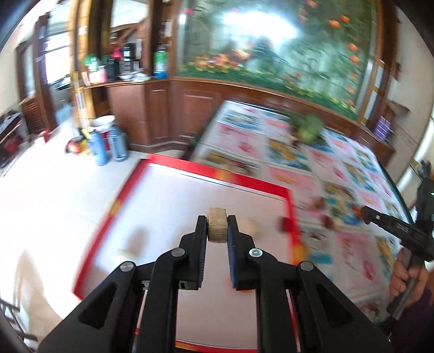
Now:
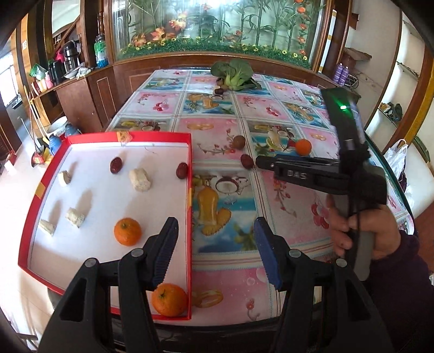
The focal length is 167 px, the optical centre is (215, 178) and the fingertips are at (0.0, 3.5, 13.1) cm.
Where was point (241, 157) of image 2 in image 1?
[323, 217]
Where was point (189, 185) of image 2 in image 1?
[294, 241]
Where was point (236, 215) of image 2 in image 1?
[321, 267]
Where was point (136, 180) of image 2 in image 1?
[251, 229]
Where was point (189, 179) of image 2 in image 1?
[293, 235]
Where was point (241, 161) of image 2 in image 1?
[323, 221]
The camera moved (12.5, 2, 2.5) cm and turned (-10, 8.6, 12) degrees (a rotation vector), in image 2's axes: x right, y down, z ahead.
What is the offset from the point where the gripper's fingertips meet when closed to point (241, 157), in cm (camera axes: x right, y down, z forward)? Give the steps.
In image 1: (323, 217)
Lens distortion: too large to triangulate
Depth ~ 26.4 cm
Right of the camera ~ 4.2 cm
Down from the camera ~ -3.5 cm
Offset = (right, down, depth) - fingertips = (4.2, -3.5, 26.4) - (0.0, 3.5, 13.1) = (4.2, -7.0, 13.3) cm
Between the fingers? no
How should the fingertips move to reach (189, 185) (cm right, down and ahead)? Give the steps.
In image 1: (294, 241)
Lens distortion: too large to triangulate
Depth ~ 20.7 cm
Right of the camera = (x - centre x) * depth / focal length = (189 - 215) * 20.7 / 167 = -3.2 cm
Down from the camera = (y - centre y) * depth / focal length = (185 - 178) * 20.7 / 167 = 0.9 cm
Offset = (right, down, depth) - fingertips = (-3.2, 0.9, 20.7) - (0.0, 3.5, 13.1) = (-3.2, -2.6, 7.6) cm
Between the fingers? no
